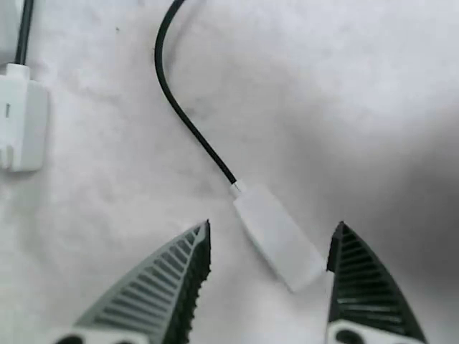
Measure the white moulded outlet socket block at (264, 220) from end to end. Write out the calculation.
Physical span ≈ 6.5 cm
Endpoints: (235, 183), (312, 281)
Apparent span = √((312 − 235)² + (281 − 183)²) = 125 px
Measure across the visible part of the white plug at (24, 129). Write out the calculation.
Physical span ≈ 5.7 cm
Endpoints: (24, 66), (24, 170)
Apparent span = 170 − 66 = 104 px
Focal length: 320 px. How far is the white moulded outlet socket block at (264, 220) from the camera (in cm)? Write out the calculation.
Distance = focal length × physical span ÷ apparent span = 320 × 6.5 ÷ 125 = 16.6 cm
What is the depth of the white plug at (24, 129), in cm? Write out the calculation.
Distance = focal length × physical span ÷ apparent span = 320 × 5.7 ÷ 104 = 17.5 cm
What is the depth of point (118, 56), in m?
0.179
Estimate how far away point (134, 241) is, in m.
0.183
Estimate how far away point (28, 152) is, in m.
0.176
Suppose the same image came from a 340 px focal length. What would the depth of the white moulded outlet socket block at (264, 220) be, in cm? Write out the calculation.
Distance = focal length × physical span ÷ apparent span = 340 × 6.5 ÷ 125 = 17.7 cm
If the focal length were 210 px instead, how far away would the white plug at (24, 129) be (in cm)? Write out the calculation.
Distance = focal length × physical span ÷ apparent span = 210 × 5.7 ÷ 104 = 11.5 cm
